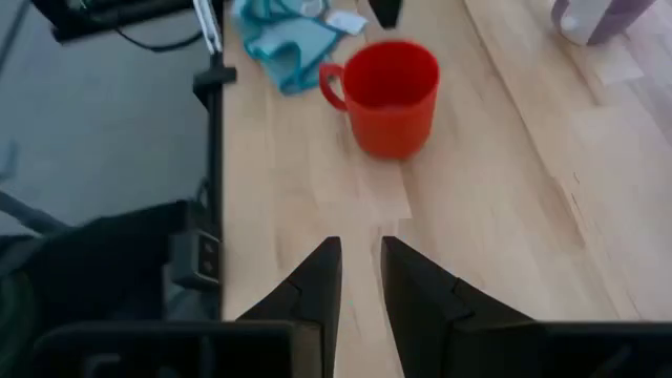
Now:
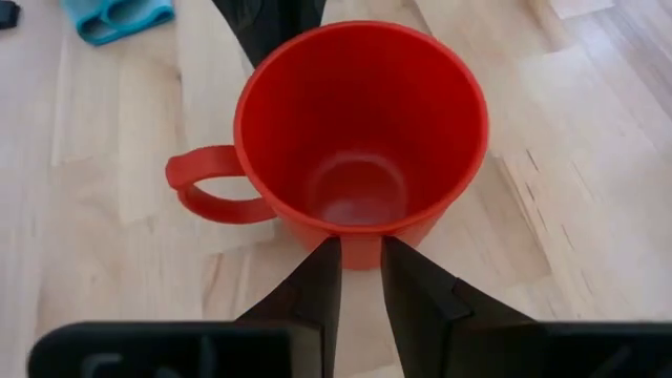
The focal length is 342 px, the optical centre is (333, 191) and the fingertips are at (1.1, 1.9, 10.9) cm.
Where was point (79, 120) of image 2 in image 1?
[284, 143]
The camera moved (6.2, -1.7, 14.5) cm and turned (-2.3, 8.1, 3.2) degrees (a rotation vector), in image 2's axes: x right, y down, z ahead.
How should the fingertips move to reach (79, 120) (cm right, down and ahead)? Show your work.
In image 1: (284, 143)
Lens distortion: small
Corrected for the turn = (284, 143) rotated by (2.3, -8.1, -3.2) degrees = (230, 131)
Parallax in x = 230 - 79 = 151 px
Pixels from centre = 230 - 333 = -103 px
Depth = (focal length * move right - pixels from centre * move ahead) / parallax = (342 * 6.2 - (-103) * 14.5) / 151 = (2120.4 - (-1493.5)) / 151 = 3613.9 / 151 = 23.9 cm
Right of the camera ~ -18.0 cm
Down from the camera ~ -5.0 cm
Offset = (right, down, depth) - fingertips = (-18.0, -5.0, 23.9) - (1.1, 1.9, 10.9) = (-19.1, -6.9, 13.0) cm
Between the fingers? no
